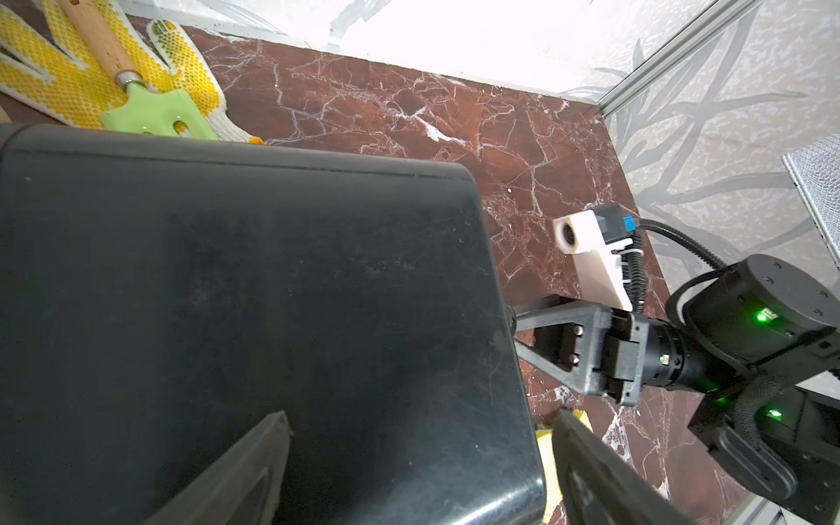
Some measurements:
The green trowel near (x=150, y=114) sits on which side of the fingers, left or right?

Left.

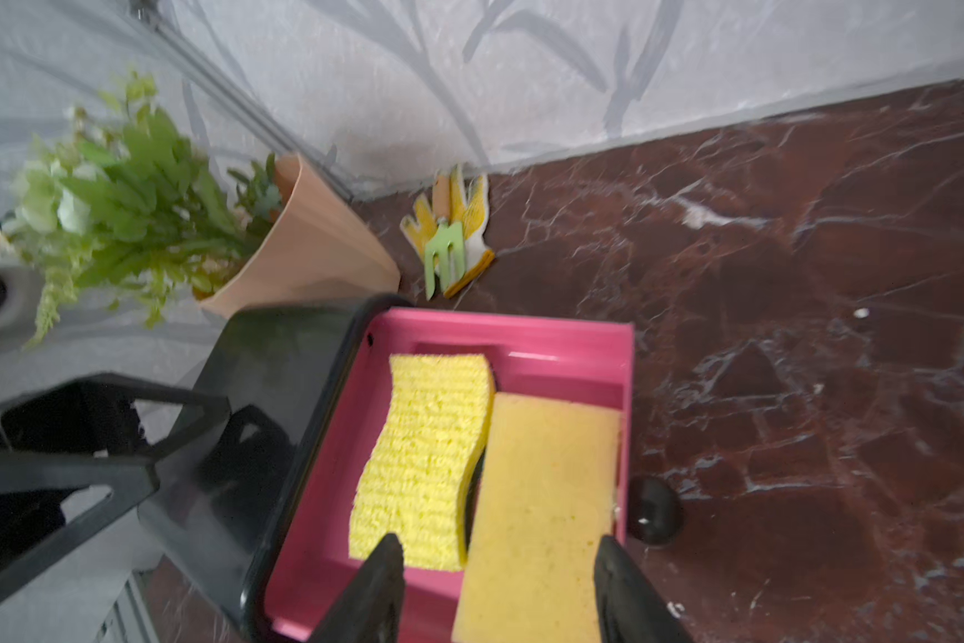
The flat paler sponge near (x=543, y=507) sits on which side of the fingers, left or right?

Right.

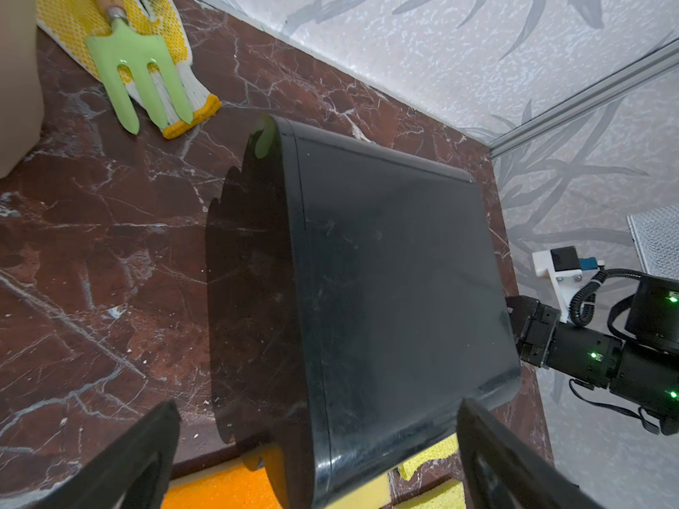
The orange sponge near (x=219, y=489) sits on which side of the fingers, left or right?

Left.

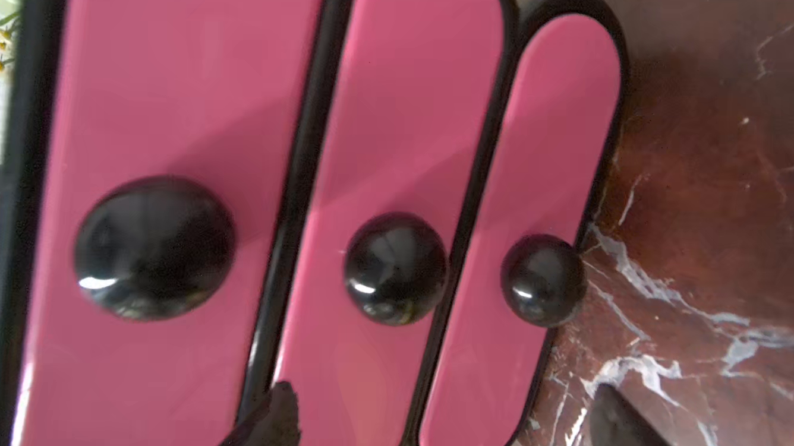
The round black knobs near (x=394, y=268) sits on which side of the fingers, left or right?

Left.

